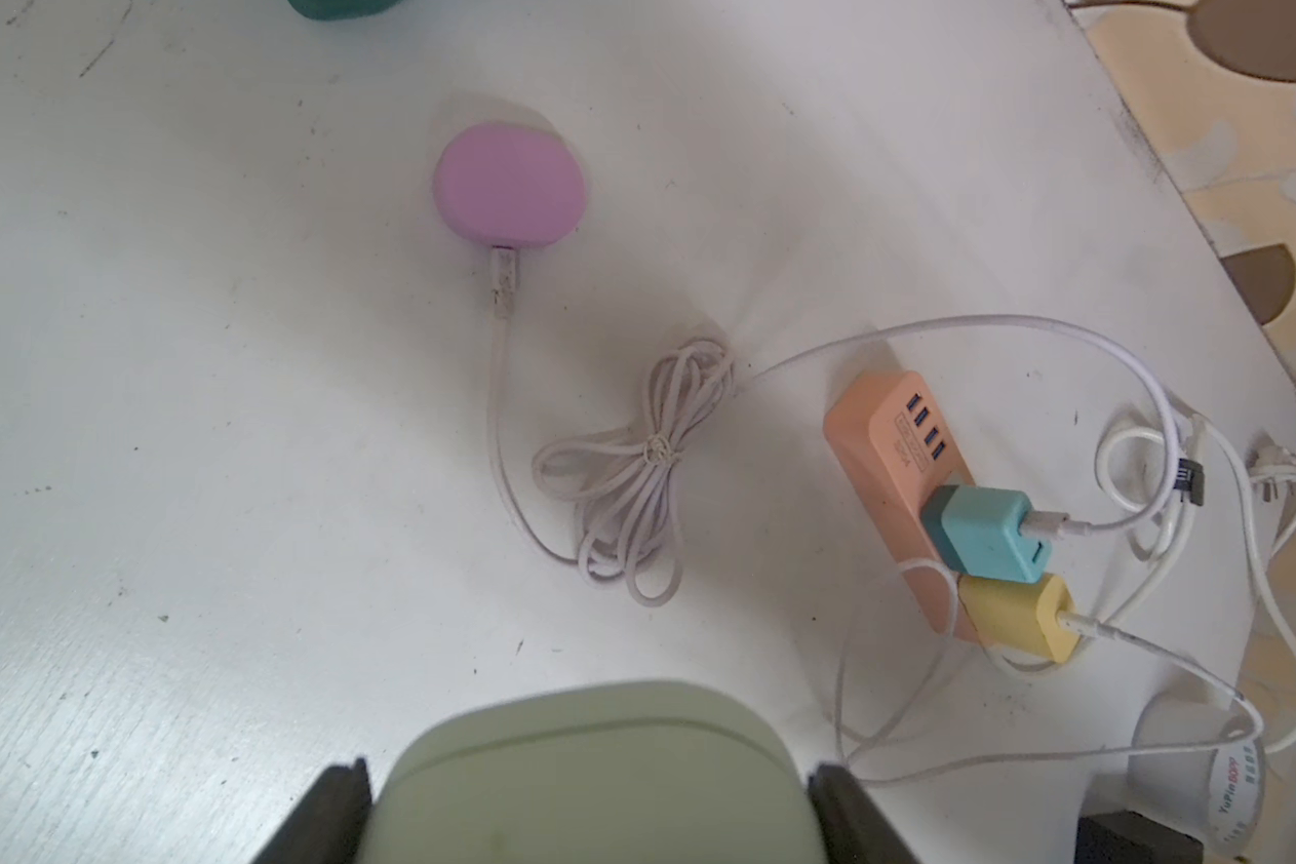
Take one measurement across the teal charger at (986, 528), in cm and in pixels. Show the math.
Physical span: about 4.4 cm
Opposite edges: (981, 578), (991, 487)
Apparent span = sqrt((991 - 981)^2 + (578 - 487)^2) = 92 px
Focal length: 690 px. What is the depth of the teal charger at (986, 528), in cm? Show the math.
Depth = focal length * physical span / apparent span = 690 * 4.4 / 92 = 33.0 cm
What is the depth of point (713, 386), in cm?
32.4
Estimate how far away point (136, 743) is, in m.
0.232
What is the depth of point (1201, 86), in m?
0.499
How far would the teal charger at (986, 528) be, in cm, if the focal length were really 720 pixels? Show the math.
Depth = focal length * physical span / apparent span = 720 * 4.4 / 92 = 34.4 cm
